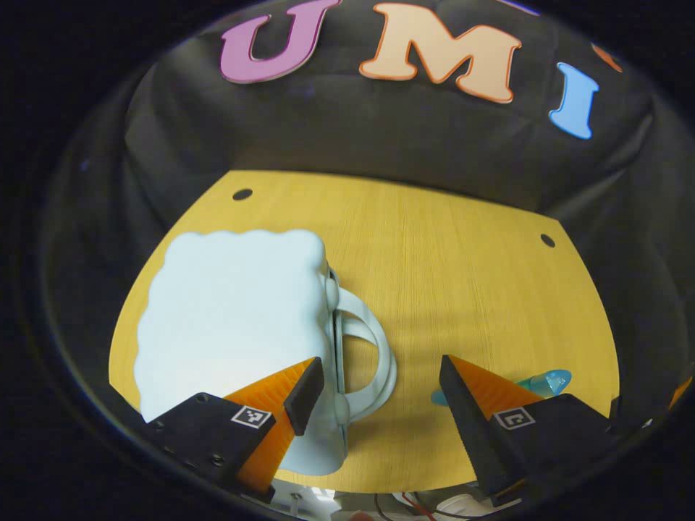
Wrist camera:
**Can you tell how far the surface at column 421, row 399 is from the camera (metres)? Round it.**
0.24 m.

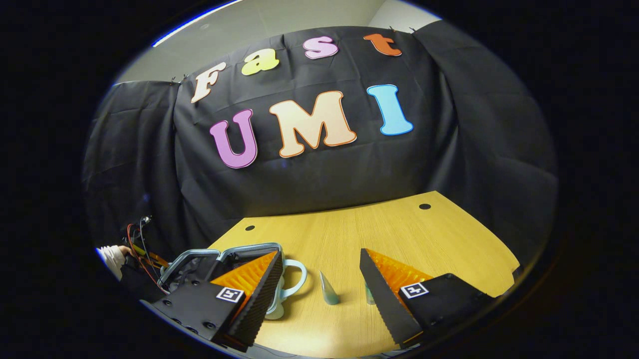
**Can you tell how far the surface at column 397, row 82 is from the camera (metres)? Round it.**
0.62 m.

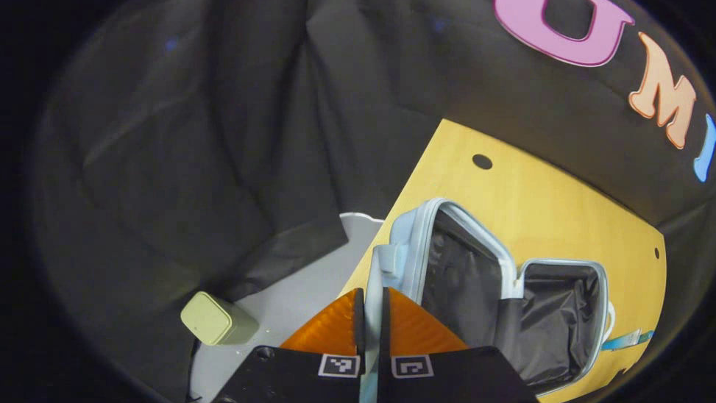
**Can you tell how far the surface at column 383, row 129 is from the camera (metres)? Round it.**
0.73 m.

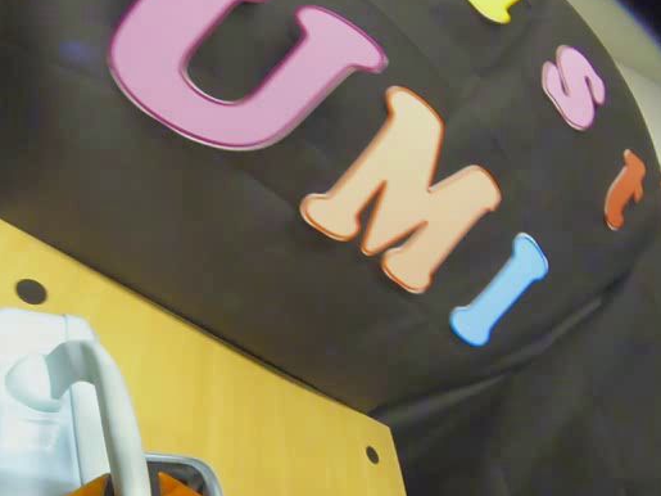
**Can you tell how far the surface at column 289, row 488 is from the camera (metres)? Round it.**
0.58 m.

